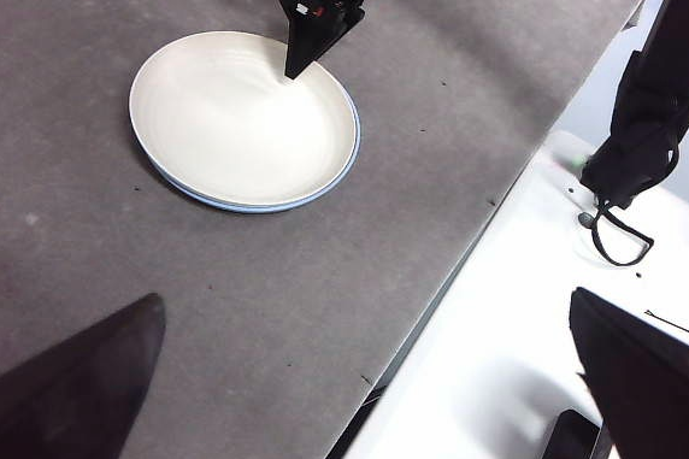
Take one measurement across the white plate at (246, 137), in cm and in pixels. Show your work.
True size ≈ 21.4 cm
Opposite edges: (143, 66), (340, 179)
Size in pixels = √((340 − 143)² + (179 − 66)²) = 227 px
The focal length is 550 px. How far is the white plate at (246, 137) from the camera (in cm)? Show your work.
Depth = focal length × true size / size in pixels = 550 × 21.4 / 227 = 51.9 cm
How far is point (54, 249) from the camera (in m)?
0.42
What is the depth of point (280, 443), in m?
0.39
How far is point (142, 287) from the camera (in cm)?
42.3
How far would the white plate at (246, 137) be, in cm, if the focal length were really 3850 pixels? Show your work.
Depth = focal length × true size / size in pixels = 3850 × 21.4 / 227 = 363.0 cm
